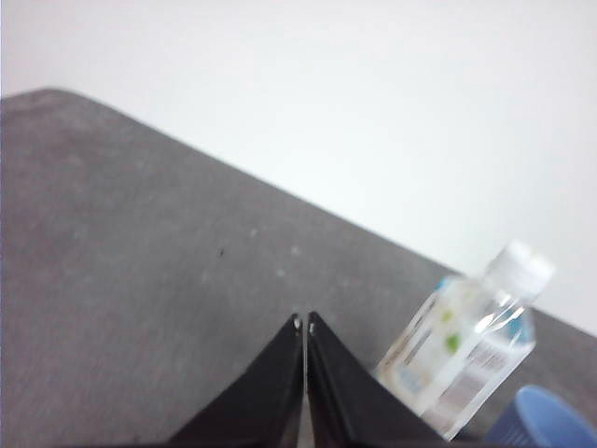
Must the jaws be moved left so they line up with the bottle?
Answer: Nope.
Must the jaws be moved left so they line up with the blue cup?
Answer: Nope.
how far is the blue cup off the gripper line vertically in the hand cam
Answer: Down: 19.5 centimeters.
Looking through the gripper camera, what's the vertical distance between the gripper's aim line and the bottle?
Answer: Down: 7.1 centimeters.
